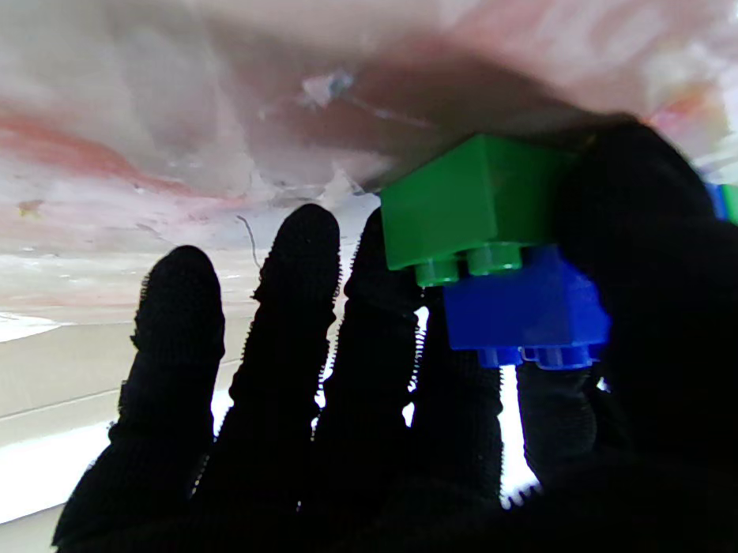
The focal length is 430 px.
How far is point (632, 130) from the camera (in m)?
0.073
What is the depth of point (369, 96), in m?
0.064
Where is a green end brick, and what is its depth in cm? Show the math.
Pixel: (468, 208)
Endpoints: (383, 225), (552, 190)
Size in the image = sqrt((552 - 383)^2 + (225 - 190)^2) = 173 px
True size ≈ 3.4 cm
Distance = focal length * true size / size in the image = 430 * 3.4 / 173 = 8.5 cm
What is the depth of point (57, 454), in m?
0.342
